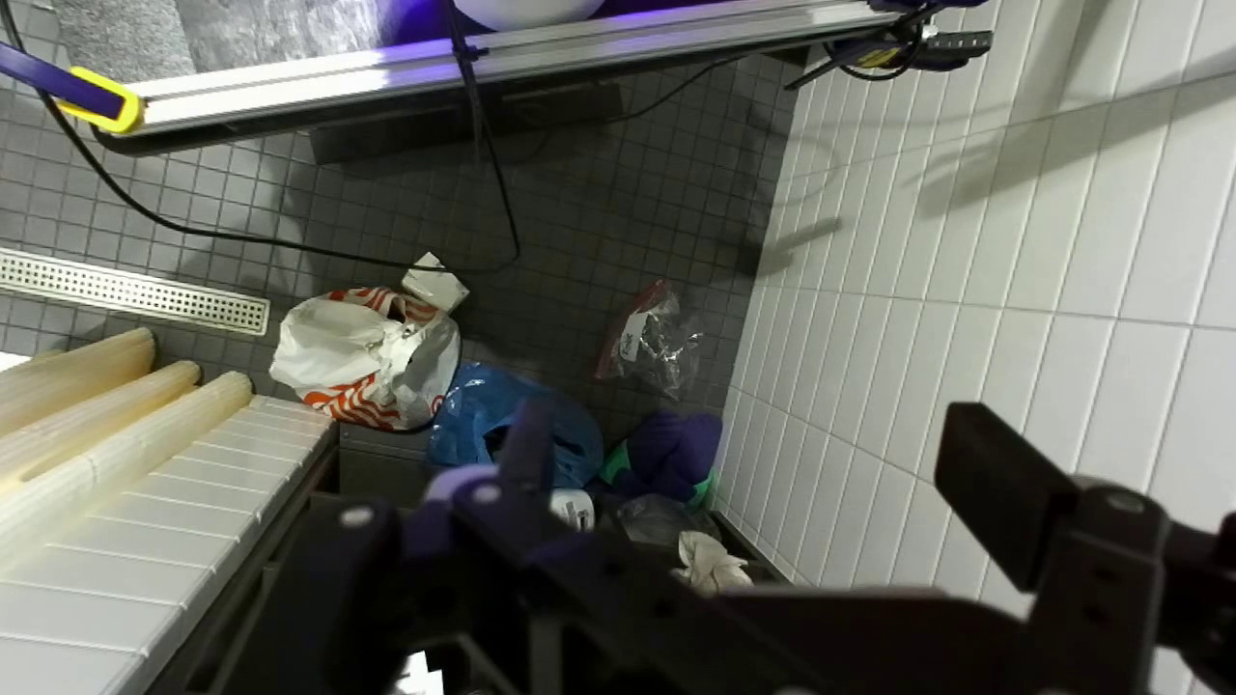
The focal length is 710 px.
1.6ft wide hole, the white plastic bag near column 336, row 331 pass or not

Yep.

